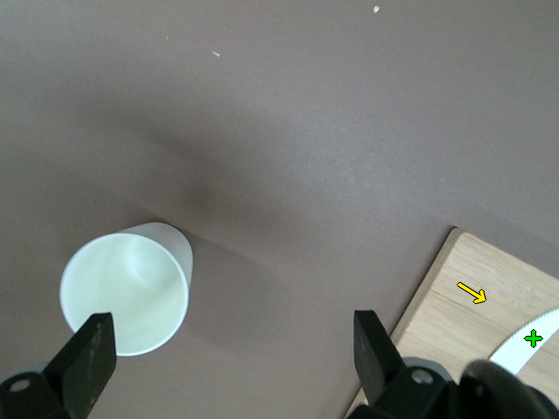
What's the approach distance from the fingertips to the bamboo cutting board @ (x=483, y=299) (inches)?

5.1

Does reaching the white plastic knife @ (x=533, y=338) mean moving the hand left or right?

right

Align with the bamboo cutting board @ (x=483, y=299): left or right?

right

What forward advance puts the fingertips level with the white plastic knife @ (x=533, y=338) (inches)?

5.0

